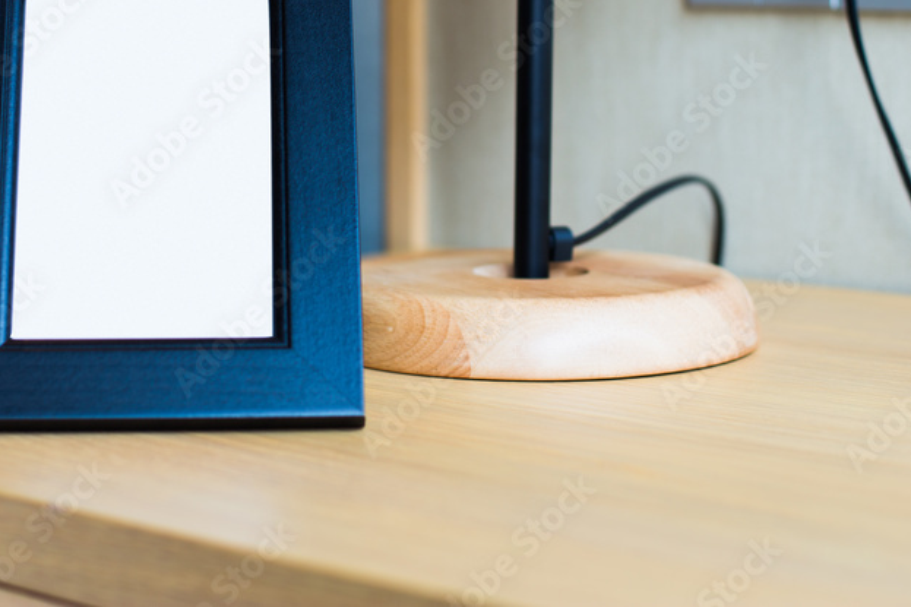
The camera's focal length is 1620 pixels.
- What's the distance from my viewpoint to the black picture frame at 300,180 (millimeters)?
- 648 mm.
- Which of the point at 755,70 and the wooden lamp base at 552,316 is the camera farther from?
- The point at 755,70.
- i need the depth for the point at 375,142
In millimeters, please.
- 1024 mm.
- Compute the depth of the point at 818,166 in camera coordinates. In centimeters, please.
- 86.3 cm.
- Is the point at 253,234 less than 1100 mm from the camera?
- Yes.
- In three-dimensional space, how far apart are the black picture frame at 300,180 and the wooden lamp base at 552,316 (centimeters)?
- 12.5 cm.
